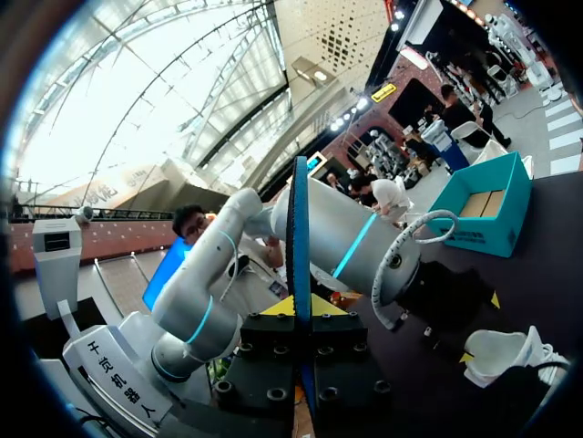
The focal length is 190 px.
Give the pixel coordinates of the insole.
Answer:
[298,237]

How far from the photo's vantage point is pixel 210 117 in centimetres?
453.3

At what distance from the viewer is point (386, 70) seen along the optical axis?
4.538m

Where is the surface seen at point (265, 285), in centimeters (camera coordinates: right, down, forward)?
(-20.3, 31.3, 94.4)

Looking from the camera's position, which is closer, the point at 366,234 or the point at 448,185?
the point at 366,234

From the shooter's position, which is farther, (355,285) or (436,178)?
(436,178)

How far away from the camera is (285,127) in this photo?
641.9 centimetres

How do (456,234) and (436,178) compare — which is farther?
(436,178)

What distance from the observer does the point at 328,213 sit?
0.729 feet

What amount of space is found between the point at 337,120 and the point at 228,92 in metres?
4.265

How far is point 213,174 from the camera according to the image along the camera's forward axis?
236.60 inches

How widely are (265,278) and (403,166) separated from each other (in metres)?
4.600

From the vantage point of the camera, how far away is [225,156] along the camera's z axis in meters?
5.950

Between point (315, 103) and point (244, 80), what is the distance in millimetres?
2628

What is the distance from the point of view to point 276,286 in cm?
97.0

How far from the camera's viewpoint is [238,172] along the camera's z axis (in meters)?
6.604

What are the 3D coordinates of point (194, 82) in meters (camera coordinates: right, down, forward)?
(-2.763, -3.550, 3.210)

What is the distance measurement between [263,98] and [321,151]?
3.152 meters
